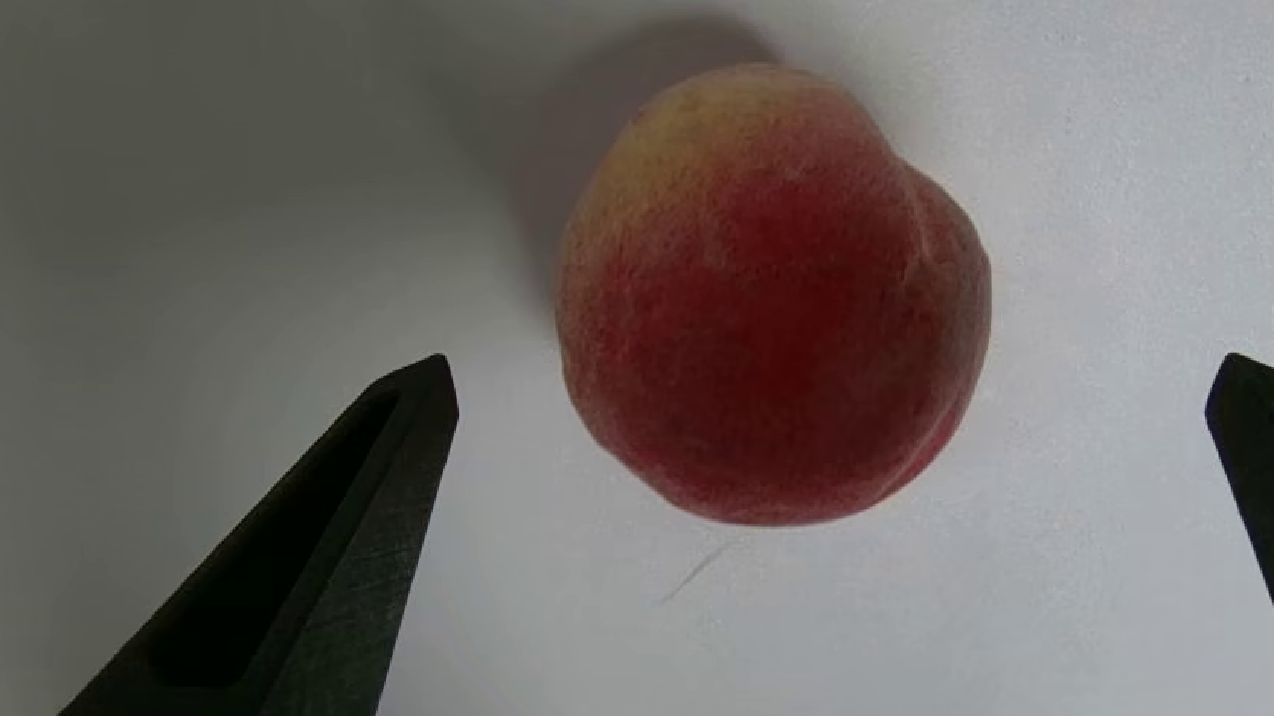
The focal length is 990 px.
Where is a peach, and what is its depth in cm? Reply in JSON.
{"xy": [770, 296], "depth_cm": 13.1}
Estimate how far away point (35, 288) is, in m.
0.192
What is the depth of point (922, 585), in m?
0.237
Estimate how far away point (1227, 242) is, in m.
0.213
